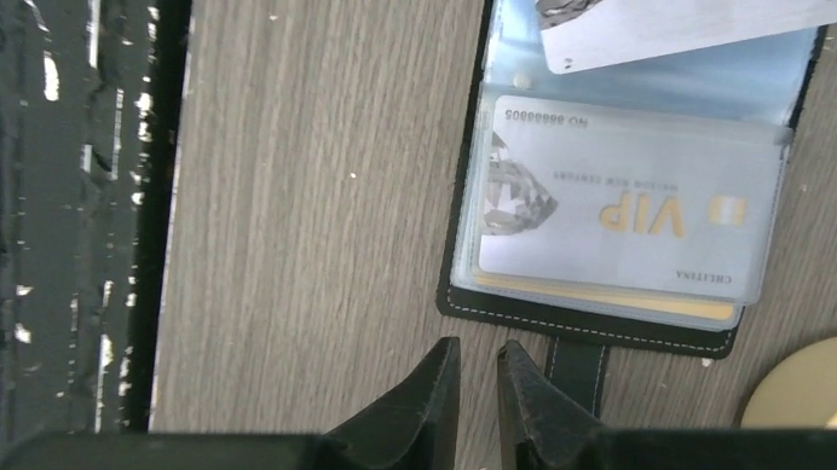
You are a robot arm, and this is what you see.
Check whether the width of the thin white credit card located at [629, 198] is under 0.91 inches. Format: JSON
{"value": false}
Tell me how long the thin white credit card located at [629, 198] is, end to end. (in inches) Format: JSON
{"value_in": 3.6}
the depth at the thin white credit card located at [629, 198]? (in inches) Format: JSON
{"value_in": 6.3}
